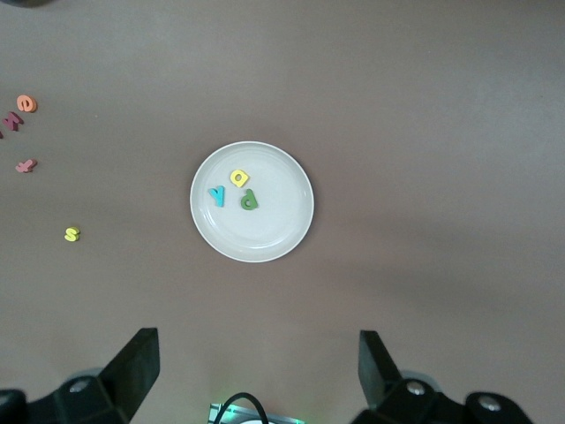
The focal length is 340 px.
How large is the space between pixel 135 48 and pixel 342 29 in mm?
315

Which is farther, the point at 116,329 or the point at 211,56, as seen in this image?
the point at 116,329

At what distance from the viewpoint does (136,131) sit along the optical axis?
0.551m

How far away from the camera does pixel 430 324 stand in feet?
1.982

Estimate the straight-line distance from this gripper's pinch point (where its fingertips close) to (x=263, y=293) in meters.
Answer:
0.457

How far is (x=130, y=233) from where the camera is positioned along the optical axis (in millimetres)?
599

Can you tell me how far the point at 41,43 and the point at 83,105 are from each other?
10.7 cm

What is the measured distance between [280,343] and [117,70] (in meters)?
0.540

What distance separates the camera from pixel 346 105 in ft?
1.708

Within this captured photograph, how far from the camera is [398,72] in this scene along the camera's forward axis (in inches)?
19.84

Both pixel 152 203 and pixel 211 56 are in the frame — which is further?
pixel 152 203

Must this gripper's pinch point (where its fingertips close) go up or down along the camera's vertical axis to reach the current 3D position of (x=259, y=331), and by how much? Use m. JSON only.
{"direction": "down", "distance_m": 0.159}

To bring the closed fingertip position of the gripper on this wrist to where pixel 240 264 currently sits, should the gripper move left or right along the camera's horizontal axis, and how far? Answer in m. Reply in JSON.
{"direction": "left", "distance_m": 0.067}

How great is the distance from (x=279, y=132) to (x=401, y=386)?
0.470m

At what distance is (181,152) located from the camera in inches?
21.89

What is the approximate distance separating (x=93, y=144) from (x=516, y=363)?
83.2 centimetres

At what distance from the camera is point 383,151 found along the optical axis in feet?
1.753

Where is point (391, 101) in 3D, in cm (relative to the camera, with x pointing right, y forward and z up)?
(16.2, 51.5, 17.0)

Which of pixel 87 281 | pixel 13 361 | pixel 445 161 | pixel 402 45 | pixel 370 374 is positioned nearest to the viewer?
pixel 370 374

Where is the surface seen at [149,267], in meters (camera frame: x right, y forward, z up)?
(-0.244, 0.614, -0.097)

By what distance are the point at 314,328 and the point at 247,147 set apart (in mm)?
344

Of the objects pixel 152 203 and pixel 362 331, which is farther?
pixel 152 203

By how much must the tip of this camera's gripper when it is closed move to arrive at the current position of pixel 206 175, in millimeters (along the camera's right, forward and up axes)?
(-115, 385, 121)

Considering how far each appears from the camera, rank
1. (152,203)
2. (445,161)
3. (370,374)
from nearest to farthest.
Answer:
(370,374), (445,161), (152,203)

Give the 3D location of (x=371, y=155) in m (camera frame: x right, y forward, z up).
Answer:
(0.136, 0.537, 0.090)

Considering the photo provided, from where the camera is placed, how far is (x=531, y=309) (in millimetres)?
583

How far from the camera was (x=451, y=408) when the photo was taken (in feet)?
0.333
